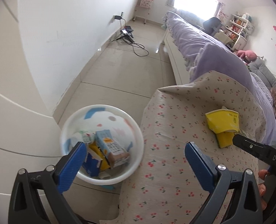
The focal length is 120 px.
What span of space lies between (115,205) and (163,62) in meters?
1.253

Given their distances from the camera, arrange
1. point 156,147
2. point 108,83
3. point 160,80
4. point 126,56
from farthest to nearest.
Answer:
point 126,56 → point 160,80 → point 108,83 → point 156,147

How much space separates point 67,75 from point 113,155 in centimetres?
49.3

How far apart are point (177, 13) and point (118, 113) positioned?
267.5 cm

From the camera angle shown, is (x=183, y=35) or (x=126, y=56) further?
(x=126, y=56)

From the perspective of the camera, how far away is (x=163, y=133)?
268mm

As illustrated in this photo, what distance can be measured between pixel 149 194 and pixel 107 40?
1211mm

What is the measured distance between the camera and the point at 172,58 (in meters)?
1.031

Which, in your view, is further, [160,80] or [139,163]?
[160,80]

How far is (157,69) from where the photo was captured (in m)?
1.015

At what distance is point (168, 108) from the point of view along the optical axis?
31.7cm

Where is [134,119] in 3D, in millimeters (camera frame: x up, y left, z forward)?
(-44, 17, 653)

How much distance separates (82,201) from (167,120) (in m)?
0.479

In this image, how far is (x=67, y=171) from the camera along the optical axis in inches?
2.60

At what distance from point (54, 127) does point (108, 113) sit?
22.7 centimetres

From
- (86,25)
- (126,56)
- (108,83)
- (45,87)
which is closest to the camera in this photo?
(45,87)

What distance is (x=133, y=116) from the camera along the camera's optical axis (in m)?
0.665

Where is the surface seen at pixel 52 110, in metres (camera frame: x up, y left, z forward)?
(0.005, 0.404, 0.445)

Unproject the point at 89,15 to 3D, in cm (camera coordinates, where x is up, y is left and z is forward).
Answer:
(55.4, 27.7, 46.3)

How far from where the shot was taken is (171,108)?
0.321 metres

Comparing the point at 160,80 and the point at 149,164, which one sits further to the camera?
the point at 160,80

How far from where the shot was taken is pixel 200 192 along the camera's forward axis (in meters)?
0.203

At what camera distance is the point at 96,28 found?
64.1cm
